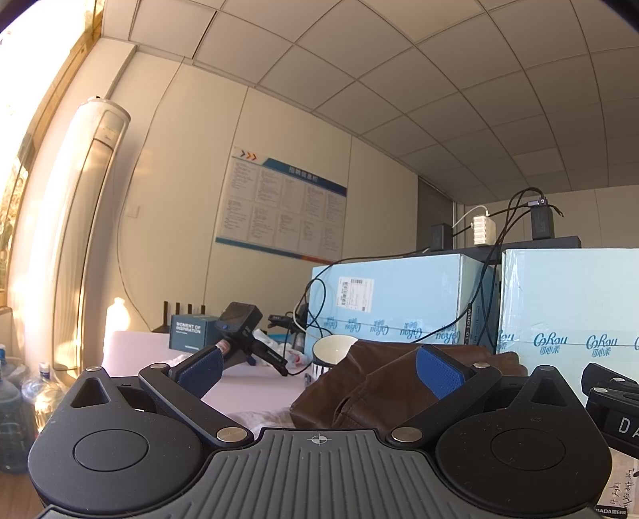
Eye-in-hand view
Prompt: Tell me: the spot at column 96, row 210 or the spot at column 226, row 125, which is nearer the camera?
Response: The spot at column 96, row 210.

